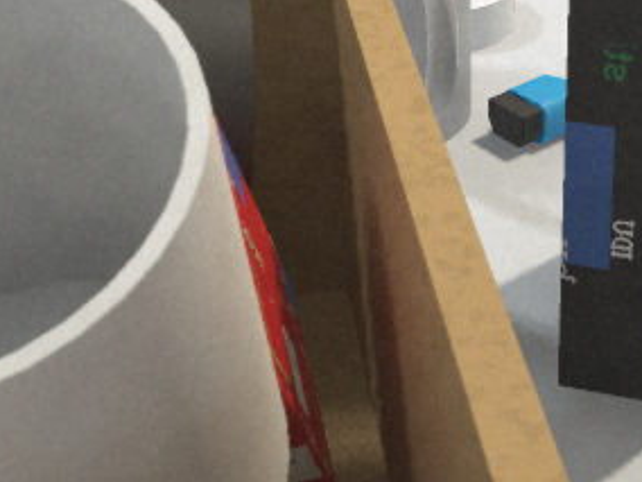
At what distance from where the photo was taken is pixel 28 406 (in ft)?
0.675

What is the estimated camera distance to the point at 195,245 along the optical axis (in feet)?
0.715

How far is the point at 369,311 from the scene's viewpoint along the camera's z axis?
42.3 centimetres

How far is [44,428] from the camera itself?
211 millimetres

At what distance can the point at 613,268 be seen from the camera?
423mm
